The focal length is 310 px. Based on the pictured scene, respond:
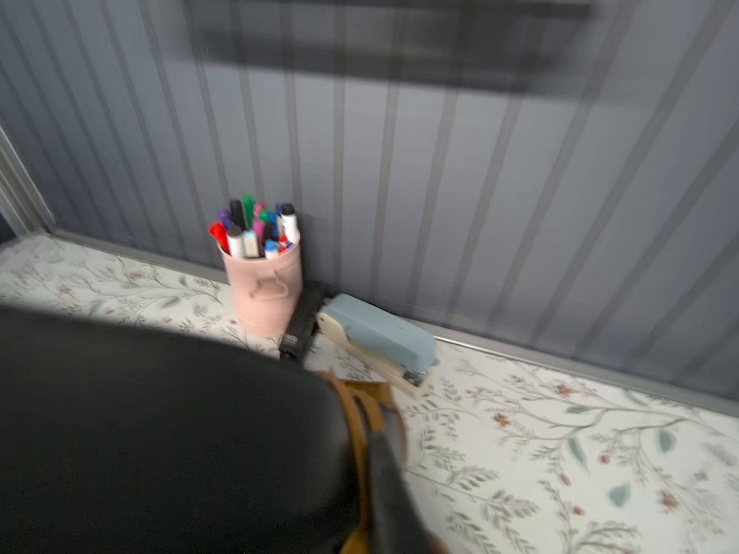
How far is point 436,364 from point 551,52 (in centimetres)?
31.3

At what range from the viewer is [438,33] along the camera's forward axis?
276 mm

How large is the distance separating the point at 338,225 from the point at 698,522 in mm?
439

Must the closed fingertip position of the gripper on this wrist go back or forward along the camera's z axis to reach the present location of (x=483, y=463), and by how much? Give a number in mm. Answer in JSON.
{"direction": "forward", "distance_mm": 214}

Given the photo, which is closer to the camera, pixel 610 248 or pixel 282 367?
pixel 282 367

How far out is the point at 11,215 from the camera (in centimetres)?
52.4

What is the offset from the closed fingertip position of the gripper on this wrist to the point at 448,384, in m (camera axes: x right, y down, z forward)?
(0.096, 0.069, 0.277)

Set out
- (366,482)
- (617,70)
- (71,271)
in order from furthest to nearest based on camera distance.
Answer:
1. (71,271)
2. (617,70)
3. (366,482)

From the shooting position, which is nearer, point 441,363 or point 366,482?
point 366,482

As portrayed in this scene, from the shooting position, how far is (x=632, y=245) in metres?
0.332

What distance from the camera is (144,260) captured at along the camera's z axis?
49.8 cm

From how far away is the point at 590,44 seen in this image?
10.09 inches

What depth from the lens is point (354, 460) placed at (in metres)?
0.071

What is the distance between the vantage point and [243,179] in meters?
0.413

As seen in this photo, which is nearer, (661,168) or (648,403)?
(661,168)

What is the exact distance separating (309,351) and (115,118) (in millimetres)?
406

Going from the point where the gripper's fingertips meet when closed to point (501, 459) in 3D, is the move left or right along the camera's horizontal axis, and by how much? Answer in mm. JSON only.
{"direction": "right", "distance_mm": 133}

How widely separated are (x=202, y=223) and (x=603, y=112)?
0.512 meters

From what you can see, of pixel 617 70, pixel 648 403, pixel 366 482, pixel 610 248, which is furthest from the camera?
pixel 648 403

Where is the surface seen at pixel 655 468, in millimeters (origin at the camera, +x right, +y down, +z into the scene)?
(279, 174, 321)

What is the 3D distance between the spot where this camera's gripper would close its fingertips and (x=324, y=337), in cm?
31.2

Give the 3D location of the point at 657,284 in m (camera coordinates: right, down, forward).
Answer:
(0.306, 0.007, 0.347)

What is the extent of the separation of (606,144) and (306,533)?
361mm

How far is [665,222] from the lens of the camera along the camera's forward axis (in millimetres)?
313

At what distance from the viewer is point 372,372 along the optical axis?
1.226ft

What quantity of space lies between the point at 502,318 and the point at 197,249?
0.484 m

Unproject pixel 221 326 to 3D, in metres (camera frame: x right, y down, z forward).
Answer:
(-0.199, 0.061, 0.407)
